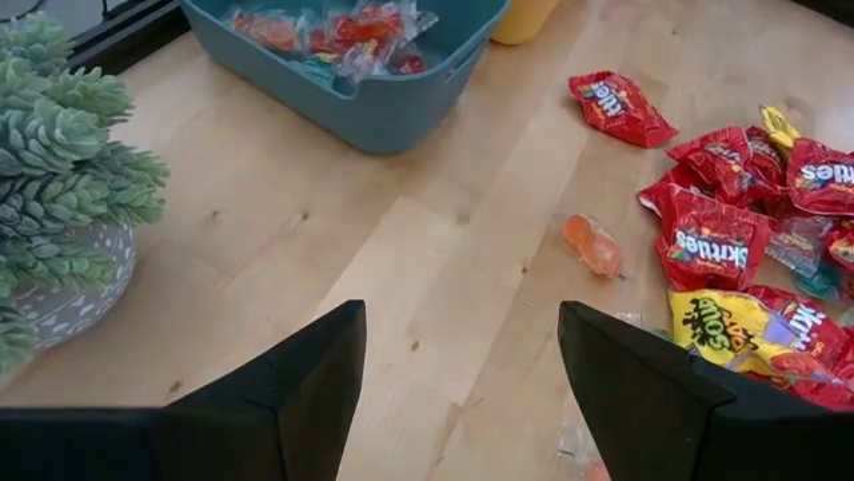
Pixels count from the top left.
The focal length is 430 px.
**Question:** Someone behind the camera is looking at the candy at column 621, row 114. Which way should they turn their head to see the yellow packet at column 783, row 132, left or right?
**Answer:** right

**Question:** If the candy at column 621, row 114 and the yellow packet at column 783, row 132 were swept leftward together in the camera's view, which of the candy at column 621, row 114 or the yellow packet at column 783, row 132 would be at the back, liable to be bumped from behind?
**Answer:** the yellow packet

